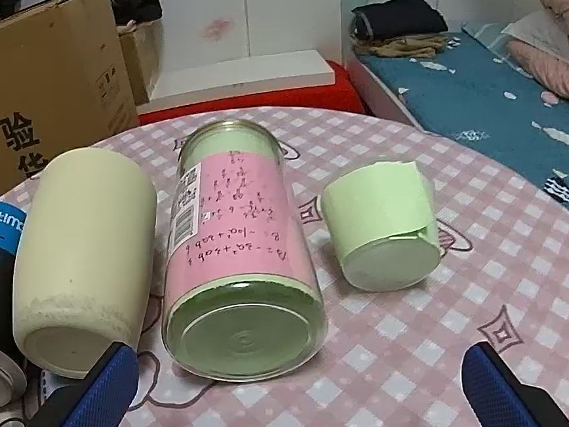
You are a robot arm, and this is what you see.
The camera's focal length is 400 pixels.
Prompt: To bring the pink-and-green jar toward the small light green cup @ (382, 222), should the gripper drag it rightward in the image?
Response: Yes

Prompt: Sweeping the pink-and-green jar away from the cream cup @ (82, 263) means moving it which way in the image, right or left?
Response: Right

